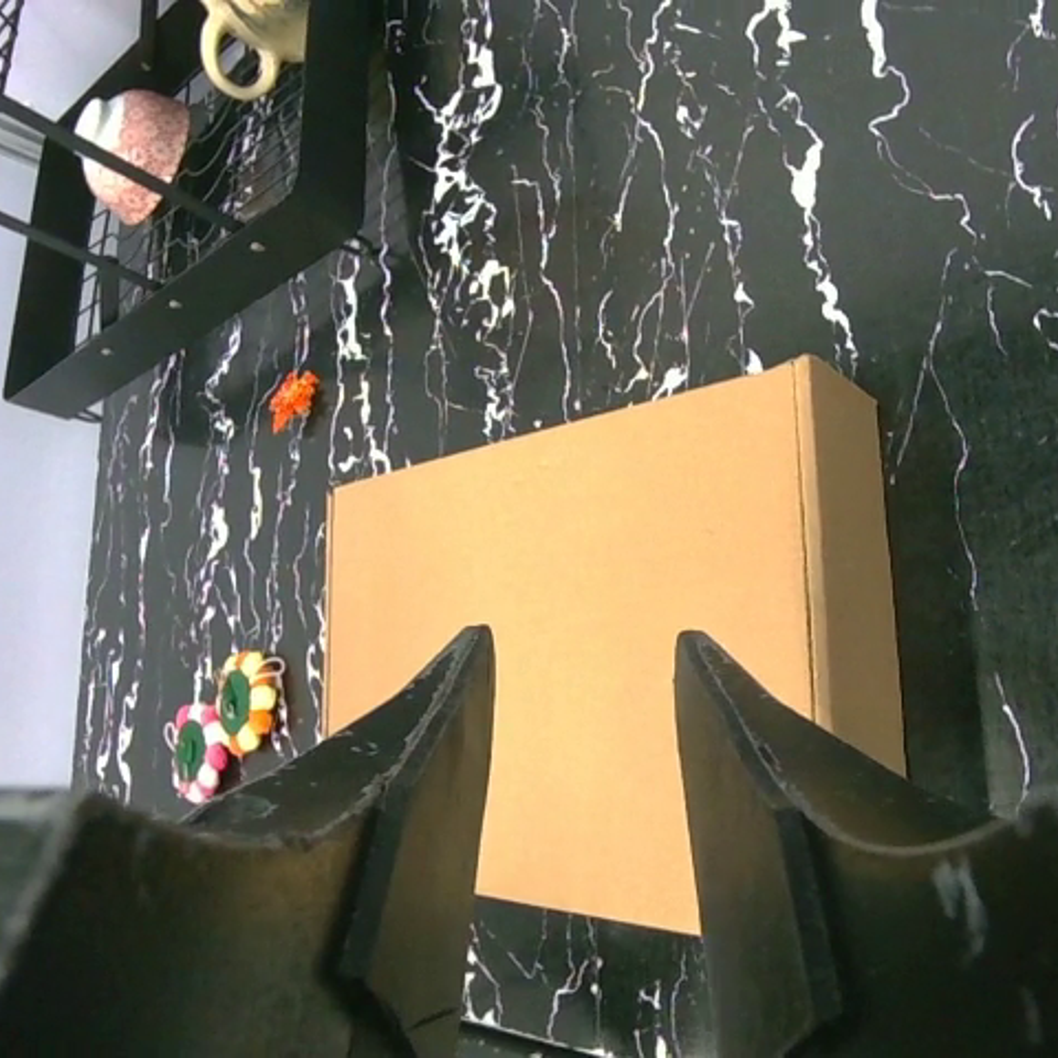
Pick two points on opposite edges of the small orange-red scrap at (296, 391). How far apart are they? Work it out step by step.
Actual size ≈ 4.4 cm
Endpoints: (278, 430), (307, 371)
Size in the image = √((307 − 278)² + (430 − 371)²) = 66 px
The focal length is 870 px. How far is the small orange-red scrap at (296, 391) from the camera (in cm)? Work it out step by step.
Depth = focal length × actual size / size in the image = 870 × 4.4 / 66 = 58.0 cm
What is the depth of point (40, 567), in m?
0.775
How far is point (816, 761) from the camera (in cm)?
8.9
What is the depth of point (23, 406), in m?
0.714
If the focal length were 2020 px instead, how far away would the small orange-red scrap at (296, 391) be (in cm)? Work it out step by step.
Depth = focal length × actual size / size in the image = 2020 × 4.4 / 66 = 134.7 cm
